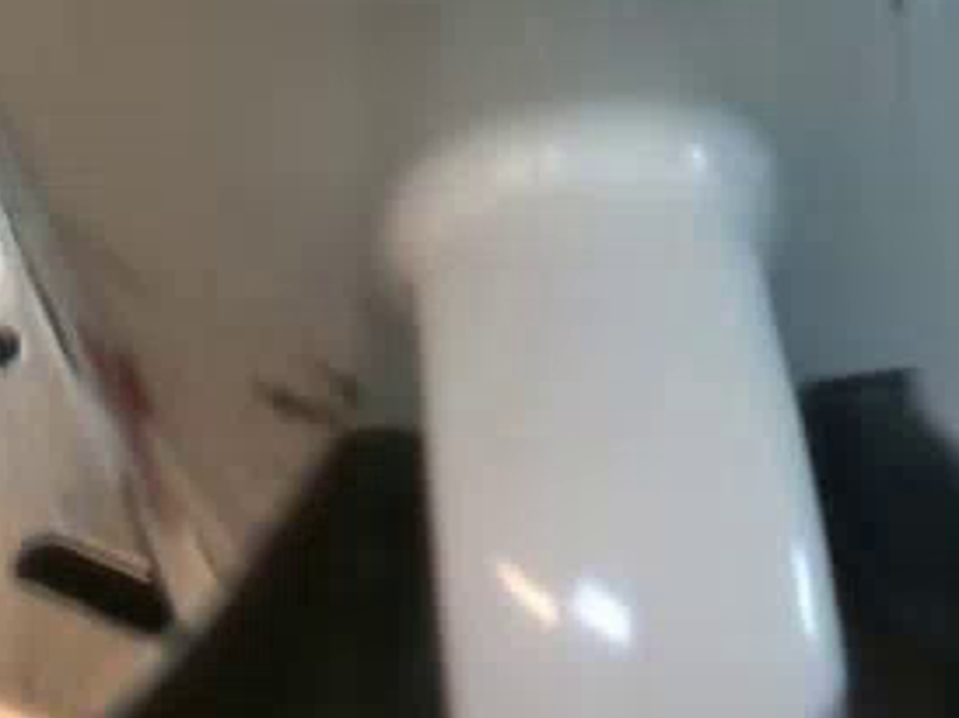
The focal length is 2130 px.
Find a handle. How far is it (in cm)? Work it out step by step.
Location: (635, 590)
Endpoints: (435, 531), (810, 484)
Span in the image = sqrt((810 - 435)^2 + (531 - 484)^2) = 378 px
Actual span: about 1.6 cm
Distance from the camera = focal length * actual span / span in the image = 2130 * 1.6 / 378 = 9.0 cm
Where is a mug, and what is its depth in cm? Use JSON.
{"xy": [603, 29], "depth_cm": 9.9}
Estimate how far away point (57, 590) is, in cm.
18.6
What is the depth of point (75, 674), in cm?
18.1
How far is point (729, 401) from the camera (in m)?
0.090
